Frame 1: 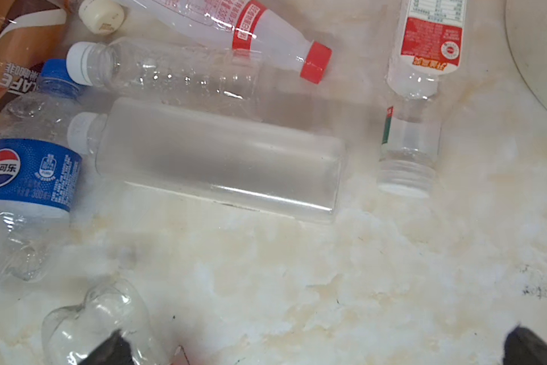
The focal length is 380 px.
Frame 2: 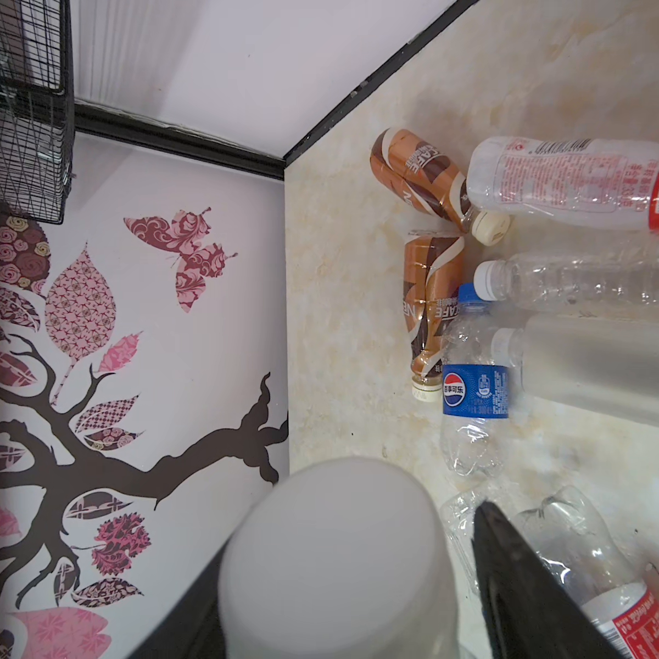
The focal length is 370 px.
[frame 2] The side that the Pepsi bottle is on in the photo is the right.
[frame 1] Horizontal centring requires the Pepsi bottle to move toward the right.
